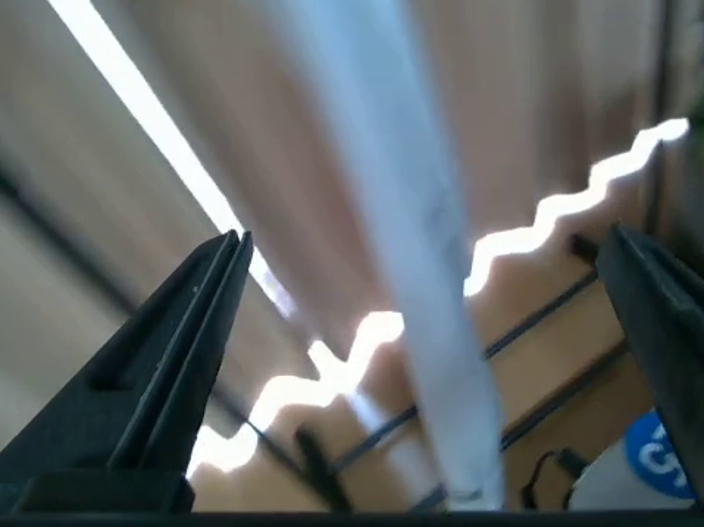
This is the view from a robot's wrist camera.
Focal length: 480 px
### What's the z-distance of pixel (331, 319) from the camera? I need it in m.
approximately 0.932 metres

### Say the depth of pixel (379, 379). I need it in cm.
approximately 98.5 centimetres

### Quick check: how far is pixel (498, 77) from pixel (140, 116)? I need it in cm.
approximately 55.4 centimetres

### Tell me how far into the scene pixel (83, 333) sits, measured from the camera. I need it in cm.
approximately 71.5 centimetres

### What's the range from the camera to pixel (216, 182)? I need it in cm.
approximately 68.5 centimetres

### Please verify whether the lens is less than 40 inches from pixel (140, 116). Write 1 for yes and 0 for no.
1

